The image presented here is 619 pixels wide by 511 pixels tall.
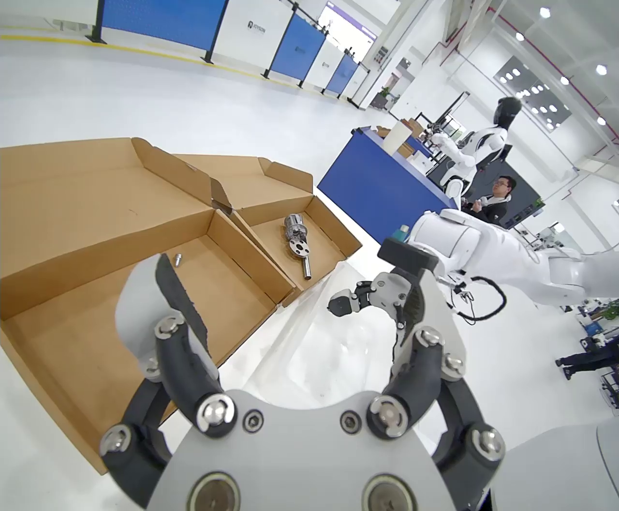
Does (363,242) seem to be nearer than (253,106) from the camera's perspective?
Yes

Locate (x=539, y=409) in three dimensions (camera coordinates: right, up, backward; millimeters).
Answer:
(2437, -1507, -2098)

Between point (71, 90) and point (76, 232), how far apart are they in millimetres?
1835

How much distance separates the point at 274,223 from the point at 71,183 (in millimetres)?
400

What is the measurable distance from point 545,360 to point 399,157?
387.4cm

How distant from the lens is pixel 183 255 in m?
0.409

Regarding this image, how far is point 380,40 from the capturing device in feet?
18.994

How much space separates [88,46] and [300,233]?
107.20 inches

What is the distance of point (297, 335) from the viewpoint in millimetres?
435

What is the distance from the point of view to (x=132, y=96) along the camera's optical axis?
62.74 inches

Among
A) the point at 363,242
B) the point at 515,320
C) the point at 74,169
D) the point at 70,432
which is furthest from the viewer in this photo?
the point at 515,320

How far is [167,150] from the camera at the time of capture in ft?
4.726

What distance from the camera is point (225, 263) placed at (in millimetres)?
447

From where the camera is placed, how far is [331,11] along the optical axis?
188.00 inches

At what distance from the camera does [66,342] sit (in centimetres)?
25.1

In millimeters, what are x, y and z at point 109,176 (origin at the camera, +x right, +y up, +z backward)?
(-338, 149, -394)

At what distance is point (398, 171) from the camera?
100.0 cm

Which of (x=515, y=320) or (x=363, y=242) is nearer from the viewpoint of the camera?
(x=363, y=242)

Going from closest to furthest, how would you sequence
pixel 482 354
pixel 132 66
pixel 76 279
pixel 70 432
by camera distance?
pixel 70 432, pixel 76 279, pixel 132 66, pixel 482 354

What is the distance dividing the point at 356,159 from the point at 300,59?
14.497ft

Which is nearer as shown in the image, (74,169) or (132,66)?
(74,169)

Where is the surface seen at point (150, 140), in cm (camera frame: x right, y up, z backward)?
(-93.5, 75.3, -140.5)

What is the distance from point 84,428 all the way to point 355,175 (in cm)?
114.1
